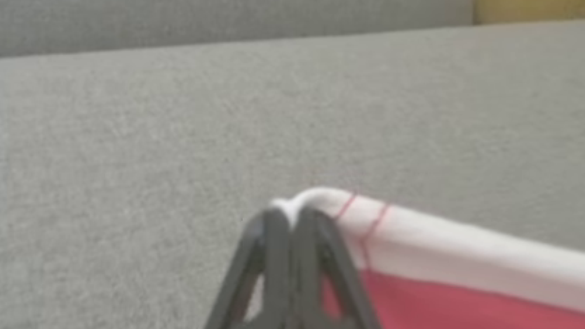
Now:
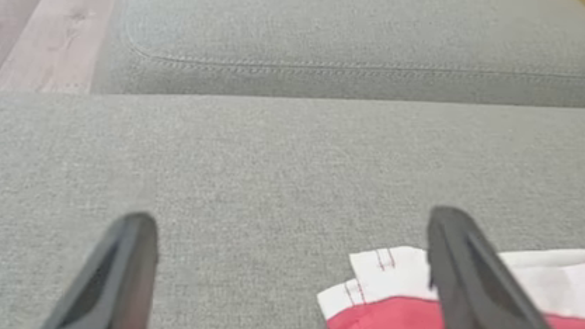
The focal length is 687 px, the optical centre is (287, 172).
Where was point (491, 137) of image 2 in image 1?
[275, 175]
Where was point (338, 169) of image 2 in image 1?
out of view
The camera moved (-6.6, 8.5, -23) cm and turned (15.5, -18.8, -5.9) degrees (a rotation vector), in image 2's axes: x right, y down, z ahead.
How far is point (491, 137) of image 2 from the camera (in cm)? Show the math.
Match in image 1: (275, 175)
Lens distortion: small
Without the rotation = (275, 175) rotated by (-15.5, 18.8, 5.9) degrees = (502, 383)
Shift in y = 383 - 137 = 246 px
Pixels from centre = 383 - 172 = 211 px
Depth = (focal length * move down - pixels from centre * move ahead) / shift = (687 * 8.5 - 211 * (-23)) / 246 = (5839.5 - (-4853)) / 246 = 10692.5 / 246 = 43.5 cm
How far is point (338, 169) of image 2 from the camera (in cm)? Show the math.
Match in image 1: out of view, so can't triangulate
Depth by eye ~ 38.1 cm
